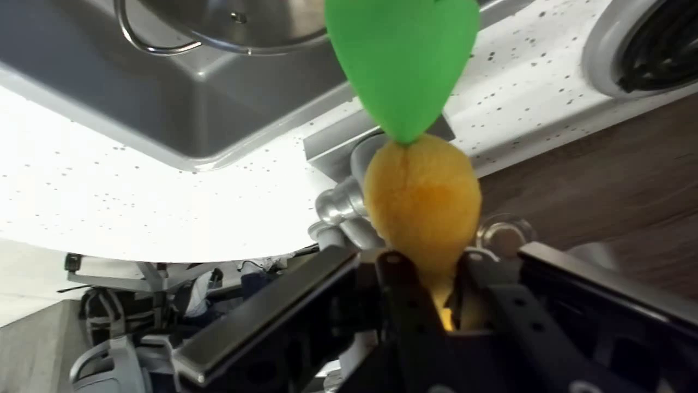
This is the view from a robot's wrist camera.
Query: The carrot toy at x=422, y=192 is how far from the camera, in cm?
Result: 13.1 cm
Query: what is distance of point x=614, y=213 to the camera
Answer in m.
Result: 0.333 m
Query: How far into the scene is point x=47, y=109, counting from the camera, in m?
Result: 0.220 m
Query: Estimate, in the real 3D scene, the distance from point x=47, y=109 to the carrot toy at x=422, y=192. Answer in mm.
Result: 214 mm
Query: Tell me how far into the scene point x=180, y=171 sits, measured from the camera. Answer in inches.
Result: 11.4 in
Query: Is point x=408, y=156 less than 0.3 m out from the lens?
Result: yes
